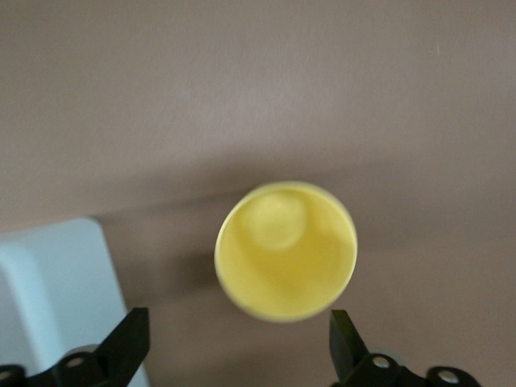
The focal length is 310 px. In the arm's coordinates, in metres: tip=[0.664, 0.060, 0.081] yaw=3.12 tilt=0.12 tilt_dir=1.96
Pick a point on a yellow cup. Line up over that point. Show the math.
Yellow cup: pixel (285, 247)
Going straight down, the gripper lands at: (241, 297)
Offset right in the picture: about 0.034 m
Offset up in the picture: about 0.006 m
Picture right, in the arm's axes = (cos(yaw), sin(yaw)) = (cos(3.12), sin(3.12)) = (-1.000, 0.022)
Picture up, in the arm's axes = (-sin(yaw), cos(yaw)) = (-0.022, -1.000)
Move = offset right * picture right + offset up * picture up = 0.034 * (-1.000, 0.022) + 0.006 * (-0.022, -1.000) = (-0.034, -0.005) m
New position = tip + move = (0.664, 0.060) + (-0.034, -0.005) = (0.630, 0.055) m
Length of the move = sqrt((-0.034)^2 + (-0.005)^2) = 0.034 m
Lined up before moving (within 0.02 m)? 0.034 >= 0.02, so no
